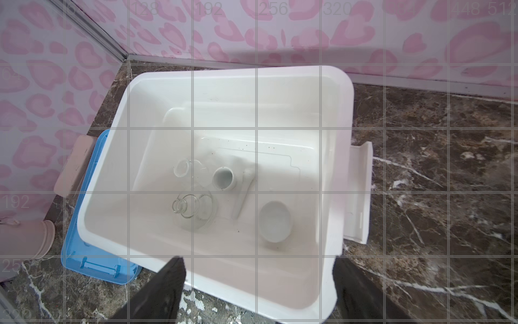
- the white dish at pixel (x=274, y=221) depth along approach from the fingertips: 0.176 metres.
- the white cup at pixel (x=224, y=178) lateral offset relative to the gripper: 0.060 metres left.
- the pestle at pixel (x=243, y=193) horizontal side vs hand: Left.
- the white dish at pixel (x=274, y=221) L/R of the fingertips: Right.
